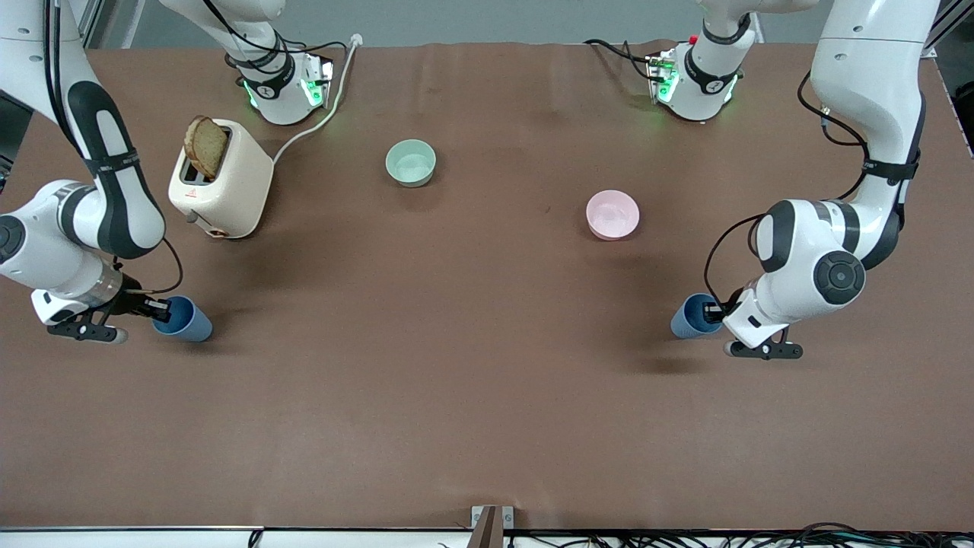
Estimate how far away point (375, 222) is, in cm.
119.9
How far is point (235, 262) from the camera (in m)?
1.17
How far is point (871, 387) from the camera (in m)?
1.04
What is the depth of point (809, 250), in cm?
68.0
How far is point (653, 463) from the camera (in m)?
1.00
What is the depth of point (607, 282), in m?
1.13
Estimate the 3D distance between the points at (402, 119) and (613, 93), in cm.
55.7
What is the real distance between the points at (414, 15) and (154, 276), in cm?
193.1
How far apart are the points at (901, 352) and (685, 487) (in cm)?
55.4
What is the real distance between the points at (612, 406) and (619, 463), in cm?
11.0
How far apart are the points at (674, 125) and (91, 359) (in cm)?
146.5
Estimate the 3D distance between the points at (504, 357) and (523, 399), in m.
0.10
